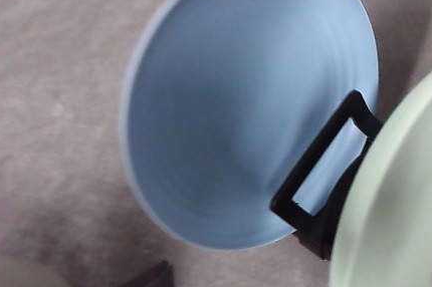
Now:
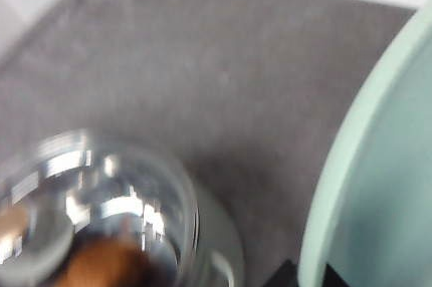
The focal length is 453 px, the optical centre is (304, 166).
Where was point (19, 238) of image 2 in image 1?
out of view
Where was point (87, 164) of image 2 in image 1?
out of view
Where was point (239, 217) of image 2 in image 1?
[95, 271]
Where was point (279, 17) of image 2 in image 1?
[108, 17]
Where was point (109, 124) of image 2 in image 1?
out of view
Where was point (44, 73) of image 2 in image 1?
out of view
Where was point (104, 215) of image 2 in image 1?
out of view
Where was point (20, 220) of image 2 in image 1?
out of view
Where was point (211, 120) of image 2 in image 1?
[51, 162]
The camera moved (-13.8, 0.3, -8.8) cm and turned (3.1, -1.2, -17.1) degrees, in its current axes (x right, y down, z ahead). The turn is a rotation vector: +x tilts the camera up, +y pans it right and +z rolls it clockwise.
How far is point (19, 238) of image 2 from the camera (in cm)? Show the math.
Match in image 1: out of view, so can't triangulate
Estimated depth ≈ 32.5 cm
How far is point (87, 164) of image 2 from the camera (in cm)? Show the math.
Match in image 1: out of view, so can't triangulate
Estimated depth ≈ 41.8 cm
